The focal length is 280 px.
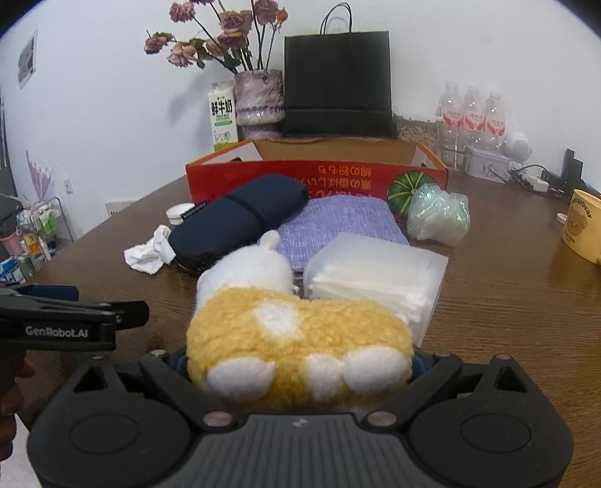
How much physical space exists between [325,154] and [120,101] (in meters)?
0.944

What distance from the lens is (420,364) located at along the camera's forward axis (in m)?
0.092

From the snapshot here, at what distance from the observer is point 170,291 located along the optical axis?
224mm

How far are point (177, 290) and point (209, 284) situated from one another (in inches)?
4.54

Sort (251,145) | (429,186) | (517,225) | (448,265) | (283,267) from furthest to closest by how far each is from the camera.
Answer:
(251,145) > (517,225) > (429,186) > (448,265) > (283,267)

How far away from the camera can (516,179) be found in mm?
499

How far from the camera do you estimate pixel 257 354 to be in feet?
0.278

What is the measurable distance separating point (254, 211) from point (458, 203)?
0.639 ft

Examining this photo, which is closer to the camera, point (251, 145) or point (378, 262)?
point (378, 262)

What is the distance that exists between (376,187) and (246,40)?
0.510 m

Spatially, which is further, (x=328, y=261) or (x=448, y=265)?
(x=448, y=265)

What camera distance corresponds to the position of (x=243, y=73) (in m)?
0.550

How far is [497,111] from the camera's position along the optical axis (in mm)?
487

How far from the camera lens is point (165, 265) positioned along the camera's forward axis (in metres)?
0.260

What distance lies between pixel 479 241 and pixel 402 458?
0.302m

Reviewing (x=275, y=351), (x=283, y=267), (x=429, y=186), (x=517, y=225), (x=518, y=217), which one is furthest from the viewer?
(x=518, y=217)

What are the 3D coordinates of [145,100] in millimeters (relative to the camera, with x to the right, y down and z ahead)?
(-577, -631, 772)

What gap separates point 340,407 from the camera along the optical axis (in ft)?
0.282

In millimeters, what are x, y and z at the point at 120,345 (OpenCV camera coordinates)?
(-136, 56, 173)

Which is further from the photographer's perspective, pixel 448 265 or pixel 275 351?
pixel 448 265

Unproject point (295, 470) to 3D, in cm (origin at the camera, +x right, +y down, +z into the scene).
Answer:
(-0.1, 3.6, 4.1)

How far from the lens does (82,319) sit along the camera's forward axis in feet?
0.361

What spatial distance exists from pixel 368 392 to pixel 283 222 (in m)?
0.205
